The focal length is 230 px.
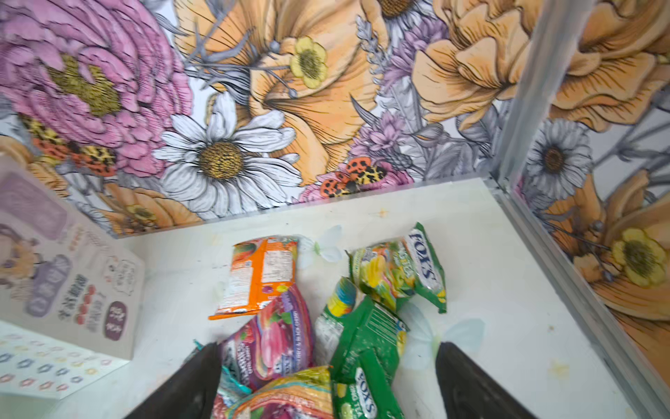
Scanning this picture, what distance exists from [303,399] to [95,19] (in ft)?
1.76

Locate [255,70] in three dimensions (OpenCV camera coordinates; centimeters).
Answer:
(-11.7, -22.7, 37.4)

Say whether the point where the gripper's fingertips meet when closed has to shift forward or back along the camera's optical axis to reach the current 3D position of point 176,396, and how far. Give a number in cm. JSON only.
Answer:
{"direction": "back", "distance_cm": 2.8}

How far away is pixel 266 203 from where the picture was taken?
0.57m

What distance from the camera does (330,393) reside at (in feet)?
0.73

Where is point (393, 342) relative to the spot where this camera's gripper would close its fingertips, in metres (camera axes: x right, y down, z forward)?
(0.077, 0.081, 0.180)

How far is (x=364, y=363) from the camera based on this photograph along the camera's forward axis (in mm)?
261

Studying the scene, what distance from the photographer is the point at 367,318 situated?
286mm

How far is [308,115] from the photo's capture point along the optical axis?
42.4cm

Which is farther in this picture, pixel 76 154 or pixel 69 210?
pixel 76 154

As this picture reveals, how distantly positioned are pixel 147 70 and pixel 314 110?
0.888 ft

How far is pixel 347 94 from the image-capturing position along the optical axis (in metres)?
0.40

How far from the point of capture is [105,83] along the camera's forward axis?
1.277 ft

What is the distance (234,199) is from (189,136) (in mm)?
156

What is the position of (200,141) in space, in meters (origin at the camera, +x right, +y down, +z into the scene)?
(-0.251, -0.148, 0.459)

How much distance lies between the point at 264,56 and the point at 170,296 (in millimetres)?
436

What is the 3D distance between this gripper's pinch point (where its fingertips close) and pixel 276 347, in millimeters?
234

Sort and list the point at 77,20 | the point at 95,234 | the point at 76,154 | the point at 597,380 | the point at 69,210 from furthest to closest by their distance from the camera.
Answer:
the point at 76,154, the point at 95,234, the point at 69,210, the point at 77,20, the point at 597,380

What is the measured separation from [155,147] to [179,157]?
4.4 centimetres

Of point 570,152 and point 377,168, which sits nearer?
point 570,152

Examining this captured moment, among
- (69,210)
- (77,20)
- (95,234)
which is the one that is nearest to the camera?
(77,20)

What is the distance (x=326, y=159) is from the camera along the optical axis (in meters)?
0.49

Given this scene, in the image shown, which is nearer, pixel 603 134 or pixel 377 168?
pixel 603 134

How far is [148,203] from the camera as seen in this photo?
57.4cm

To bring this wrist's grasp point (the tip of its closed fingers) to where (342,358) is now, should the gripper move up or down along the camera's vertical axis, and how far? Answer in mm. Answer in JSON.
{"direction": "down", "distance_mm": 100}

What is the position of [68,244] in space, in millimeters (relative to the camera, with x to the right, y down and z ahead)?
(-407, 32, 367)

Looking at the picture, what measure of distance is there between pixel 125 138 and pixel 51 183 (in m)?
0.26
